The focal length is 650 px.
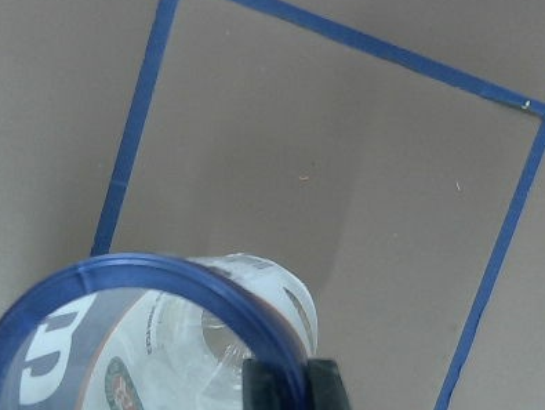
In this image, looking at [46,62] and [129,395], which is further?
[46,62]

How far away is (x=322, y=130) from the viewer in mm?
378

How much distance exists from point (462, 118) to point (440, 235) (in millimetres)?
72

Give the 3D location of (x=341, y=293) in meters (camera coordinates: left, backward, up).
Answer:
(-0.042, -0.395, -0.054)

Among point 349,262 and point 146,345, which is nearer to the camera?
point 146,345

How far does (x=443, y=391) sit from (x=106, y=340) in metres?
0.29

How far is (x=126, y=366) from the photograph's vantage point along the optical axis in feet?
0.67

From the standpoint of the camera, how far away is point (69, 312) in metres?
0.19

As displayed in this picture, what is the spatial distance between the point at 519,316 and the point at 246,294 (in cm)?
32.5

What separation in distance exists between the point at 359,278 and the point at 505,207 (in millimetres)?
104

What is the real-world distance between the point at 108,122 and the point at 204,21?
76 millimetres

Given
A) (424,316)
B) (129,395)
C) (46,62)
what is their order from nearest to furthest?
1. (129,395)
2. (46,62)
3. (424,316)

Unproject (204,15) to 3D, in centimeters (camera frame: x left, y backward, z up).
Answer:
(3.7, -35.4, 10.2)

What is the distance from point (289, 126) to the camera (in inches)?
14.70

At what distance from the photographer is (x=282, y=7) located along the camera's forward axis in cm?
36.3

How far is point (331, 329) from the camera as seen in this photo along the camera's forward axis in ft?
1.30

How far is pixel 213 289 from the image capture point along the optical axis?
153 millimetres

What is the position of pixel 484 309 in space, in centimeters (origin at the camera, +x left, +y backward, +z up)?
(-13.7, -42.0, -6.8)

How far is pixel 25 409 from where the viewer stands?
0.18 meters

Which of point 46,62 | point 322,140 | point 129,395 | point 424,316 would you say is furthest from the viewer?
point 424,316

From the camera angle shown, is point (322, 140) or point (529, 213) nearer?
point (322, 140)

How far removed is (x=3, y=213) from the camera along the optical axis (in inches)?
13.52
